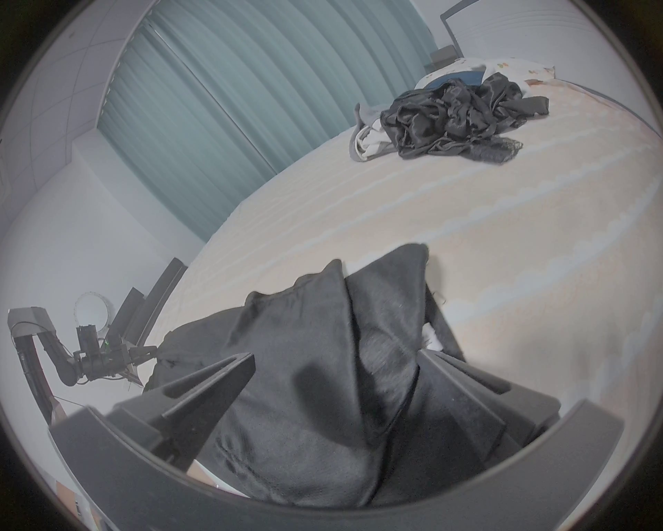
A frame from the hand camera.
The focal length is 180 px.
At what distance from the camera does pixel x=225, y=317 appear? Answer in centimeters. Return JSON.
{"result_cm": 24.8}
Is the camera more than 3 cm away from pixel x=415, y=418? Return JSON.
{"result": true}
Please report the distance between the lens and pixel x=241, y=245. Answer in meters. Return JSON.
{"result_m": 0.471}
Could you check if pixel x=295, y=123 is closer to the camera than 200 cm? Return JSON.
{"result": true}
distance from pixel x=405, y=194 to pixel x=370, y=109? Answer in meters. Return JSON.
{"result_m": 0.284}
